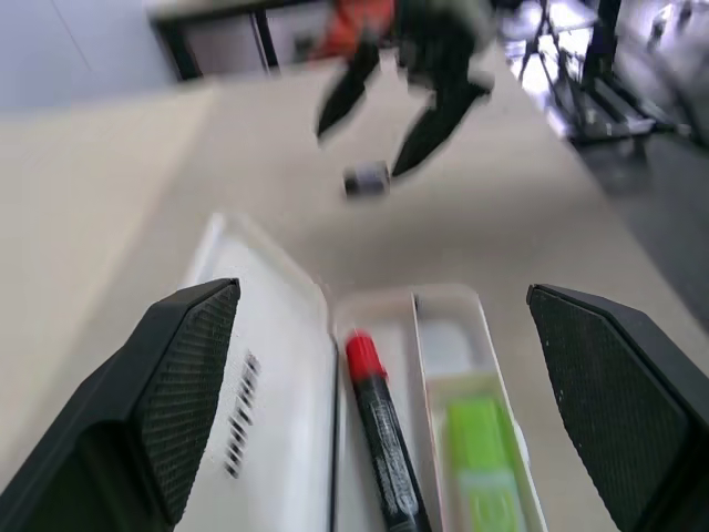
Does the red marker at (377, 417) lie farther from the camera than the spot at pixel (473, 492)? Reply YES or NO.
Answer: YES
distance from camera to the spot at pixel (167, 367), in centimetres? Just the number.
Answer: 6.5
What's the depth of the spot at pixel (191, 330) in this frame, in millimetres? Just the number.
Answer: 74
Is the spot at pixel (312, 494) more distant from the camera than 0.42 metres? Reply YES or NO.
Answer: NO
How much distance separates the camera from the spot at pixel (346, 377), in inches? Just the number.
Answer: 9.0
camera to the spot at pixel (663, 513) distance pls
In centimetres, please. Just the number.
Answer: 6.2
